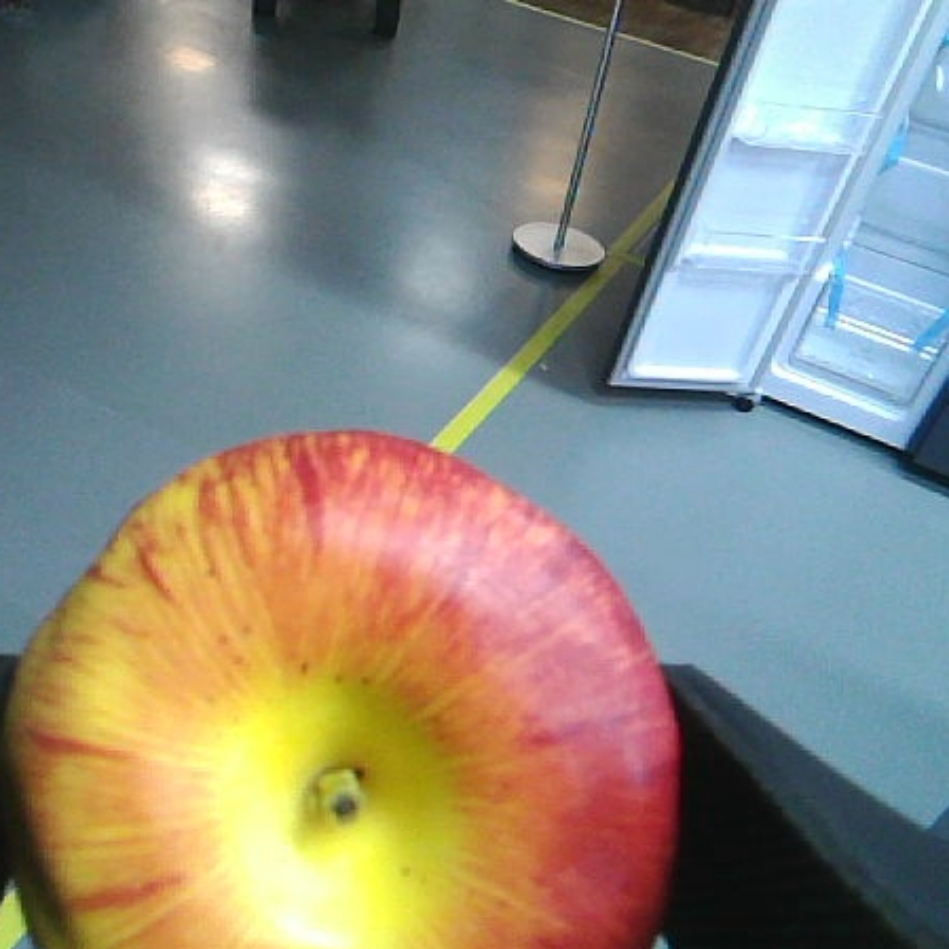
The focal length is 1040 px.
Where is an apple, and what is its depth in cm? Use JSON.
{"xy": [339, 738], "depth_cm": 10.2}
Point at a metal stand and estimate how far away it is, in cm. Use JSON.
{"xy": [565, 248], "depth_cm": 304.2}
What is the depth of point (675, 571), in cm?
202.2
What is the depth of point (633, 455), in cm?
231.2
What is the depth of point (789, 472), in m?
2.35
